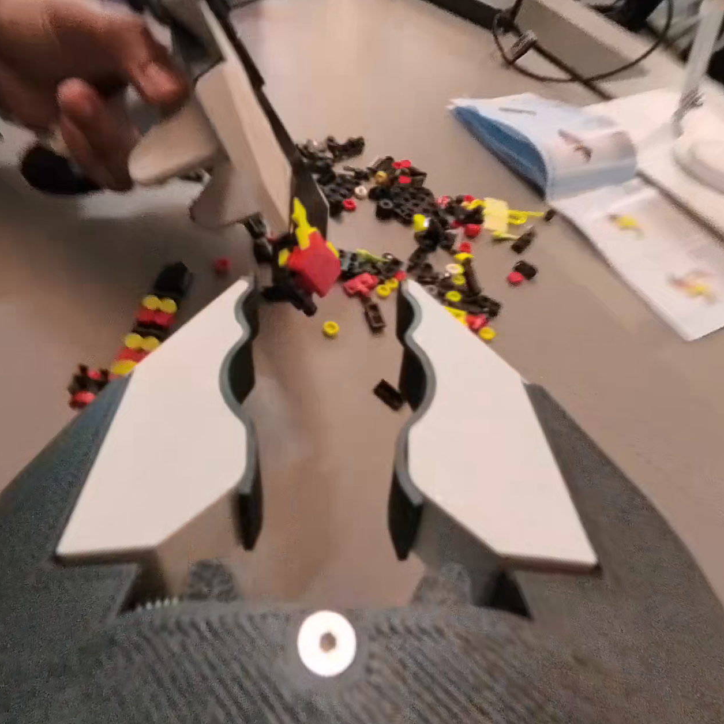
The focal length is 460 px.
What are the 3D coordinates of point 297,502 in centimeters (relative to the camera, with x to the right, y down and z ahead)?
(-2.9, 5.9, 20.4)

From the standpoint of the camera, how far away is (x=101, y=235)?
0.835 feet

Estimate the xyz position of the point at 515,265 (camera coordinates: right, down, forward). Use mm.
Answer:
(98, -65, 308)

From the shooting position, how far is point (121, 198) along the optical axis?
27.1cm

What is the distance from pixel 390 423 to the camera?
231 millimetres

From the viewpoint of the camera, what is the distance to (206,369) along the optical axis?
0.305 ft

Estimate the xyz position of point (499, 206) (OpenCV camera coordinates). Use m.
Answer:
(0.096, -0.113, 0.332)

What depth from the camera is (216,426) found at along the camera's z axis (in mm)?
81

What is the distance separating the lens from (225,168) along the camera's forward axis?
21.1cm

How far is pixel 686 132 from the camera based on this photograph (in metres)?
0.44

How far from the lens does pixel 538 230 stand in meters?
0.33

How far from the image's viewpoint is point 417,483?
7.5cm
